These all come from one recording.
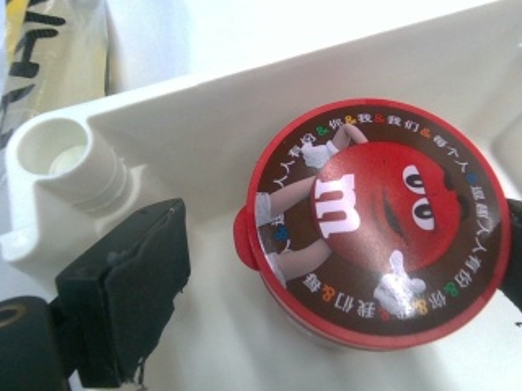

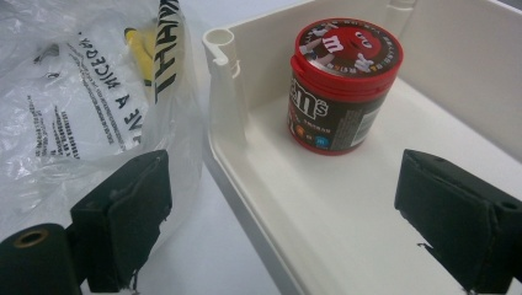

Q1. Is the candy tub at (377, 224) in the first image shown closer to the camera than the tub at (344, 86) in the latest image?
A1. yep

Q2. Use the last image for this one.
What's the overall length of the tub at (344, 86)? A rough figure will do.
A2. 4 inches

